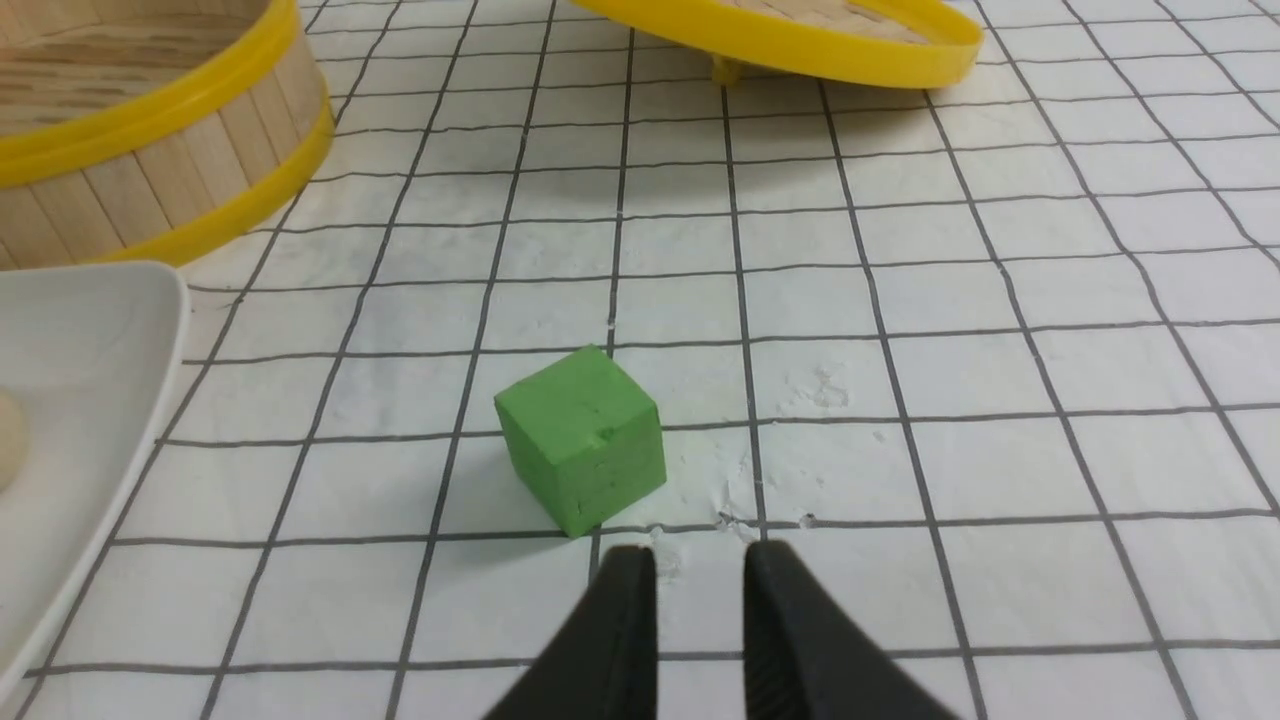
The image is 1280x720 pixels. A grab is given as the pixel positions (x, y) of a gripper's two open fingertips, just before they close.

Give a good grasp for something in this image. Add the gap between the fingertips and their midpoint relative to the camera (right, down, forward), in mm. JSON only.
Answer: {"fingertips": [[473, 526], [683, 407]], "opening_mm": 75, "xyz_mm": [-23, 26, 276]}

